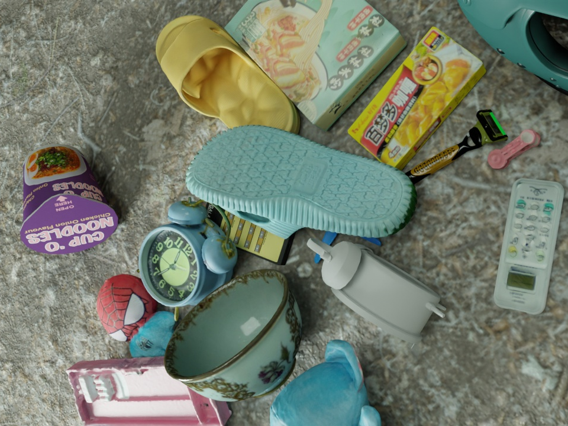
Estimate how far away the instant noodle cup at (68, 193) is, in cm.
76.4
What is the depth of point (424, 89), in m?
0.598
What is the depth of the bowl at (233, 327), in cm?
61.4
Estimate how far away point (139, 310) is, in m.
0.689
